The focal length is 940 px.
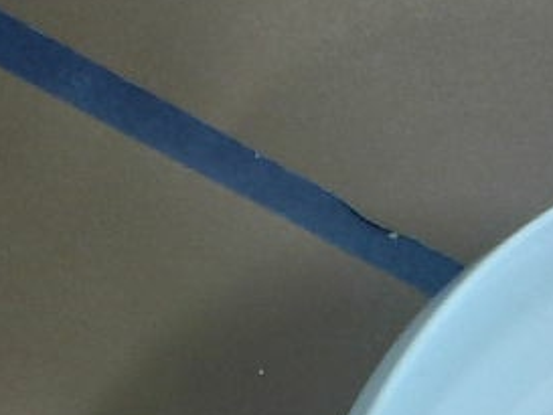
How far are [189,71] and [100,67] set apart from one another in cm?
1.8

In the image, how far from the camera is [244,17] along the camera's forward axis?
0.196 metres

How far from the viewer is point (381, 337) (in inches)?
8.34

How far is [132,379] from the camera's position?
191mm

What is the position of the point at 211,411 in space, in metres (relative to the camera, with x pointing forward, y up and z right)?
(0.198, -0.043, -0.014)

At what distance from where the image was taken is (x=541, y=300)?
0.187m

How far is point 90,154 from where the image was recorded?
0.185 metres

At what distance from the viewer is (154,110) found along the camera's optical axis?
190 millimetres

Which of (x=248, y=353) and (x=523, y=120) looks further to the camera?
(x=523, y=120)

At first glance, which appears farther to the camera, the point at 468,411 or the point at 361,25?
the point at 361,25

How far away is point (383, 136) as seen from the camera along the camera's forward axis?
209 mm

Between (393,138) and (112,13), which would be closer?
(112,13)

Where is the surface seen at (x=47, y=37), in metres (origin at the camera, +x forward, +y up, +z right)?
(0.181, 0.033, -0.044)

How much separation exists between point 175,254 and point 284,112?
38 mm

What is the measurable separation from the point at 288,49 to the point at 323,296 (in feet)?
0.176

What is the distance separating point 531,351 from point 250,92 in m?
0.077

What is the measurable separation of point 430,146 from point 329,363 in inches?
2.10

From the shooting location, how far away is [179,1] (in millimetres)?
190

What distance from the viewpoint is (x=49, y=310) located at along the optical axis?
0.604 feet

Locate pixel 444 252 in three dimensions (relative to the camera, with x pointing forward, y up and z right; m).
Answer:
(0.216, -0.010, 0.038)

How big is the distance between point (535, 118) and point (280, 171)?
65mm
